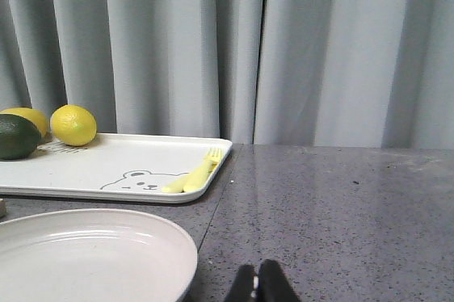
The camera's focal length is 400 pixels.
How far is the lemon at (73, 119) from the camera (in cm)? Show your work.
Actual size: about 6.3 cm
Endpoints: (73, 105), (73, 144)
Size in pixels = 144 - 105 = 39 px
Distance = focal length * actual size / size in pixels = 400 * 6.3 / 39 = 64.6 cm
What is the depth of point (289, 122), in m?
0.72
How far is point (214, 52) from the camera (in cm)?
67.6
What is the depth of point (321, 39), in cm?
66.8
